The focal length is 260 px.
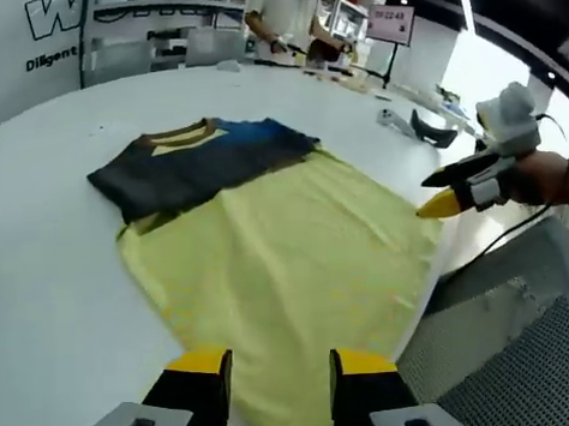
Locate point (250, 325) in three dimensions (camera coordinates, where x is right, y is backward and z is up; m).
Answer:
(-0.025, -0.173, -0.083)

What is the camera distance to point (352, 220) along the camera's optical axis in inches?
11.82

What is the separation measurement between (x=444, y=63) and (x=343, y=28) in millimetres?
2483

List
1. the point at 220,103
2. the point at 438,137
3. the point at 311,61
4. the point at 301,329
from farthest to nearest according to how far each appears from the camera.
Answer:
the point at 311,61, the point at 438,137, the point at 220,103, the point at 301,329

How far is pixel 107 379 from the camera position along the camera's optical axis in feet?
0.38

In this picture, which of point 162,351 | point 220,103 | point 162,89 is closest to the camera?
point 162,351

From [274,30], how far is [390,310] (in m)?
1.55

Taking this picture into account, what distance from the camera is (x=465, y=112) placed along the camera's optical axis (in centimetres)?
288.6

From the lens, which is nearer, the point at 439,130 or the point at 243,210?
the point at 243,210

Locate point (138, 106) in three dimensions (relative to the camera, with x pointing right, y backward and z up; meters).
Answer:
(-0.345, -0.503, 0.266)

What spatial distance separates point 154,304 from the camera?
170 mm

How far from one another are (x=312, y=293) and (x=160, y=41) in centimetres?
288.5

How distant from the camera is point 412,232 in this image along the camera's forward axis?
0.31 meters

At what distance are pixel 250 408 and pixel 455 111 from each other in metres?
3.90

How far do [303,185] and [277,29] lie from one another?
1367 millimetres

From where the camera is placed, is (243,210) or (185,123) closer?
(243,210)

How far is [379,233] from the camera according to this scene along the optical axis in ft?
0.96

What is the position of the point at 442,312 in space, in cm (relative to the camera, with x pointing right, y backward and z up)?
(17.7, -22.8, -10.6)

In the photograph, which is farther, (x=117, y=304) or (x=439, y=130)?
(x=439, y=130)

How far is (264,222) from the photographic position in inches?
10.41

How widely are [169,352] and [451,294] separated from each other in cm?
28.9

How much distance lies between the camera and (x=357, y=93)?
1.10 m

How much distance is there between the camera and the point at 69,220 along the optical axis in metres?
0.21
